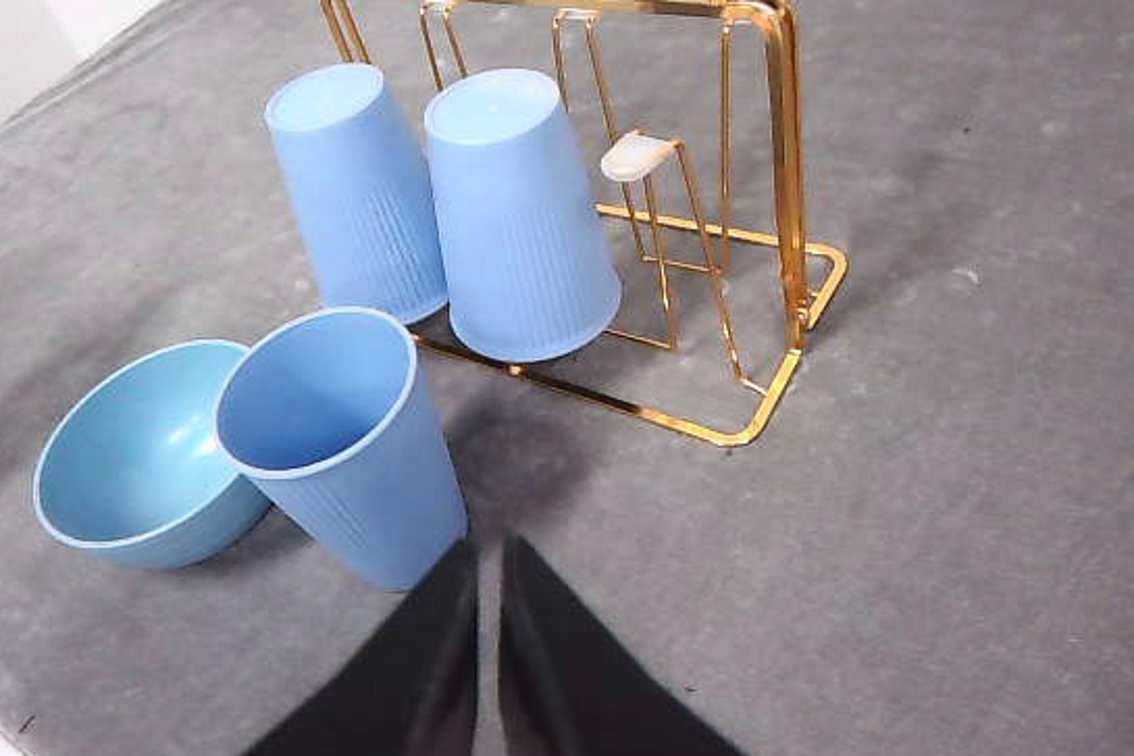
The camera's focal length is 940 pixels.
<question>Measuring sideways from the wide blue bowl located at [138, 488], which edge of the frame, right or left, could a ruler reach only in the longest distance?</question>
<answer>Right.</answer>
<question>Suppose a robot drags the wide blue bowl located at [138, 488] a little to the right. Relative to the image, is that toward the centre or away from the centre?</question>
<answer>Toward the centre.</answer>
